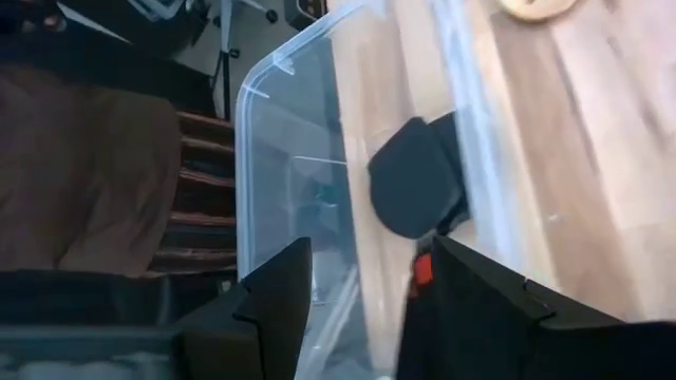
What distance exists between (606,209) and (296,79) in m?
0.257

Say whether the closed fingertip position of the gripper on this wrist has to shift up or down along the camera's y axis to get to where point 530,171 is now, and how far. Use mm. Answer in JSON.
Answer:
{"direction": "up", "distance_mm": 33}

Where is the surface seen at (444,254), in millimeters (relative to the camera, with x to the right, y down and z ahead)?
(28, 18, 94)

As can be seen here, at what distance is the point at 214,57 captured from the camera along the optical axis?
258.6cm

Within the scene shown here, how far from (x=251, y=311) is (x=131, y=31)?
318.8 centimetres

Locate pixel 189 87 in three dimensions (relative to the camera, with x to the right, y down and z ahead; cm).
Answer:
(-106.5, -71.1, 234.8)

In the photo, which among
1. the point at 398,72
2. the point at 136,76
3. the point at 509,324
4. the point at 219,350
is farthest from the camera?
the point at 136,76

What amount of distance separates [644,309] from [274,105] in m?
0.308

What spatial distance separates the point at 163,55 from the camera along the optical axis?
9.626ft

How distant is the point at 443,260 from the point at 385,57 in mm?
333

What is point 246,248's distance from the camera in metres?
0.250

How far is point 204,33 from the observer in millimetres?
2743

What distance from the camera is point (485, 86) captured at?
30.4 cm

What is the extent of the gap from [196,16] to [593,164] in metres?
2.871

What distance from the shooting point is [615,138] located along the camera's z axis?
0.239m

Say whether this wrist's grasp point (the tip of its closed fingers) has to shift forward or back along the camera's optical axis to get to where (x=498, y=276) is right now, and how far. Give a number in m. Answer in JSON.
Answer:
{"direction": "back", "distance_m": 0.033}

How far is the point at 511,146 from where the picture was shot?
0.929 feet

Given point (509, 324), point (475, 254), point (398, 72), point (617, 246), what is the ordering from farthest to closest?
point (398, 72), point (617, 246), point (475, 254), point (509, 324)

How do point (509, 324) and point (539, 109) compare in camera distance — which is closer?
point (509, 324)

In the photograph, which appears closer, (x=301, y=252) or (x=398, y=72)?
(x=301, y=252)

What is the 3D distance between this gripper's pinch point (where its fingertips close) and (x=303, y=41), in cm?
20.0

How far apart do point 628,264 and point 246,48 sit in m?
2.475

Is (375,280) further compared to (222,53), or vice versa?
(222,53)

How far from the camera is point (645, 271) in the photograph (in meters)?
0.221

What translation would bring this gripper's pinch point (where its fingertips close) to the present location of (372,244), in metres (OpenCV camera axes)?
(0.018, 0.036, 0.236)

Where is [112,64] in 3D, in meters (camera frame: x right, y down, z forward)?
(-1.339, -0.724, 1.957)

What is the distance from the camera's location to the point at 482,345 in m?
0.076
